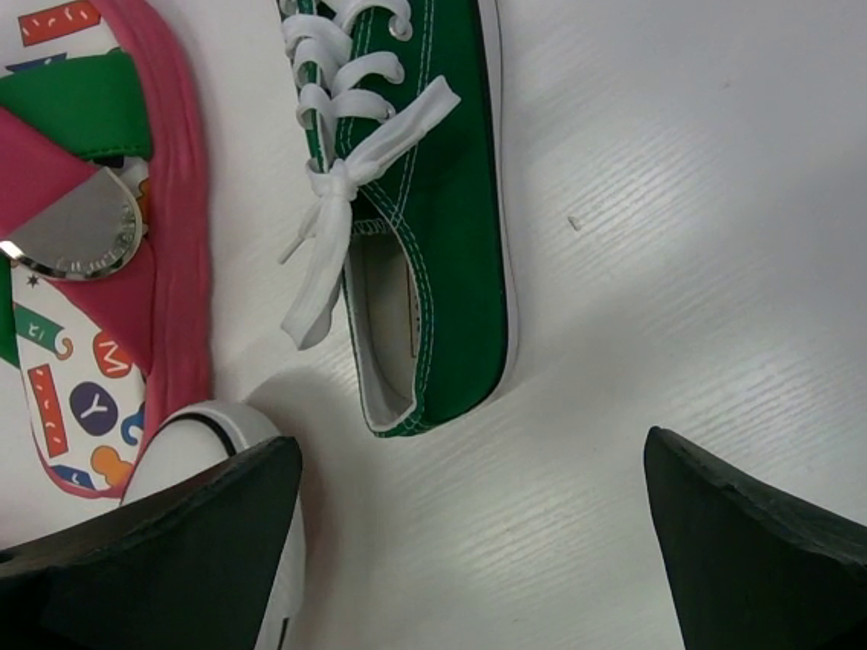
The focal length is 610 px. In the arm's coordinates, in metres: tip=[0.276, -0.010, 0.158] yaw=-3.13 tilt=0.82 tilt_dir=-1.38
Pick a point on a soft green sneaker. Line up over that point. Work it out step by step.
Soft green sneaker: at (405, 225)
Where the gripper would land: (536, 387)
Gap right in the image ~ -0.041 m
Gap up in the image ~ 0.066 m
Image right, in the arm's axes = (cos(yaw), sin(yaw)) = (cos(-3.13), sin(-3.13)) = (-1.000, -0.012)
Image up, in the arm's axes = (-sin(yaw), cos(yaw)) = (0.012, -1.000)
Move = gap right * image right + gap up * image up = -0.041 * (-1.000, -0.012) + 0.066 * (0.012, -1.000) = (0.042, -0.066) m
Target = tip + move = (0.276, -0.010) + (0.042, -0.066) = (0.318, -0.076) m
Length of the move = sqrt(0.042**2 + (-0.066)**2) = 0.078 m
Lined up already (within 0.02 m)? 0.078 >= 0.02, so no
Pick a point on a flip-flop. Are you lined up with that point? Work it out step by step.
Flip-flop: at (110, 351)
Where the gripper would land: (536, 387)
Gap right in the image ~ -0.193 m
Gap up in the image ~ 0.020 m
Image right, in the arm's axes = (cos(yaw), sin(yaw)) = (cos(-3.13), sin(-3.13)) = (-1.000, -0.012)
Image up, in the arm's axes = (-sin(yaw), cos(yaw)) = (0.012, -1.000)
Move = gap right * image right + gap up * image up = -0.193 * (-1.000, -0.012) + 0.020 * (0.012, -1.000) = (0.193, -0.018) m
Target = tip + move = (0.276, -0.010) + (0.193, -0.018) = (0.469, -0.028) m
Length of the move = sqrt(0.193**2 + (-0.018)**2) = 0.194 m
Lined up (within 0.02 m)? 0.194 >= 0.02, so no
